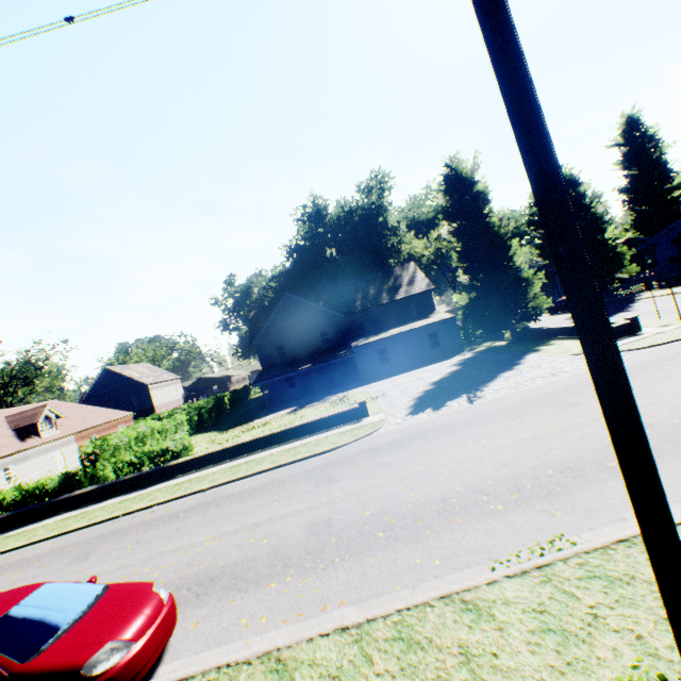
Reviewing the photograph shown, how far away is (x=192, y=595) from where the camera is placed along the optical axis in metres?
6.95

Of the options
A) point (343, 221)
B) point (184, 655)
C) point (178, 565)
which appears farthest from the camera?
point (343, 221)

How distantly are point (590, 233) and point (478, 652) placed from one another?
1758 inches

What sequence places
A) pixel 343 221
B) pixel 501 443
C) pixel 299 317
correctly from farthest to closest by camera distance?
pixel 343 221, pixel 299 317, pixel 501 443

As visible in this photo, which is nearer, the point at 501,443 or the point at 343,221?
the point at 501,443

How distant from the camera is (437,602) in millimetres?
4805

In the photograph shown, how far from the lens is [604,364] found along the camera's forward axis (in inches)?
102

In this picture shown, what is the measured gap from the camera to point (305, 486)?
10.8 meters

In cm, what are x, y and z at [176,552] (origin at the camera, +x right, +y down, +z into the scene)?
(-437, 564, 905)

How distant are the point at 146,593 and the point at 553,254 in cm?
768

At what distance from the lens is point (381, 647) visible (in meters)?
4.39

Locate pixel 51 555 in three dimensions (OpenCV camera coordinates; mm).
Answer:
(-9923, 7401, 11695)

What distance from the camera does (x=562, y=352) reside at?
1861cm

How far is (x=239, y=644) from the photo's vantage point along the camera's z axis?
17.4 ft

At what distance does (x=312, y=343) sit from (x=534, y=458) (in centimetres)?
3028

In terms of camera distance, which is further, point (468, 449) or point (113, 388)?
point (113, 388)

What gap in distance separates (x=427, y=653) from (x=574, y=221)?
4.99m

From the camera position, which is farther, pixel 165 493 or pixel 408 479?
pixel 165 493

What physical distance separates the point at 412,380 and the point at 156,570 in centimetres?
1918

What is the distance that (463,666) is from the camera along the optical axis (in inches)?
151

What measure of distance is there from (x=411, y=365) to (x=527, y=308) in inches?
428

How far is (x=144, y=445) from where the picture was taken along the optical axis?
2286 cm

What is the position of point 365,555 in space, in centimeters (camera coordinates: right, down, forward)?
(48, 412, 651)
